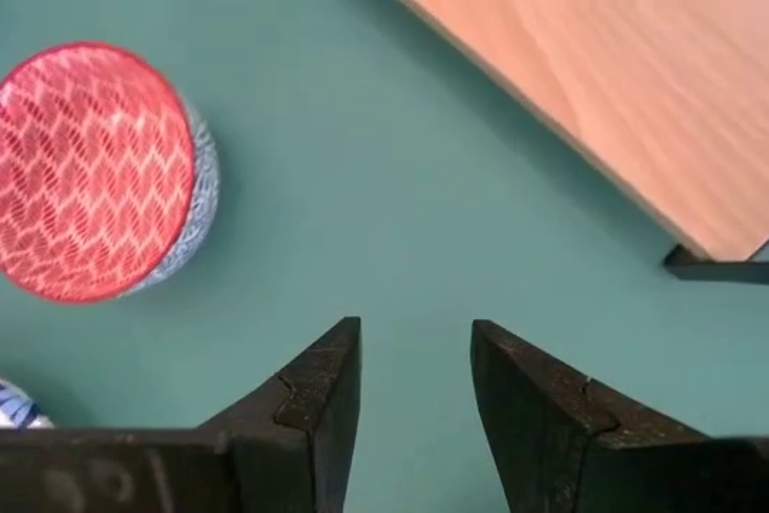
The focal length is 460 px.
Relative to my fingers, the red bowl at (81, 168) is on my left.
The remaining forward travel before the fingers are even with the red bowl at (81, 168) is 16.6 cm.
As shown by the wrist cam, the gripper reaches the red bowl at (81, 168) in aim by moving up.
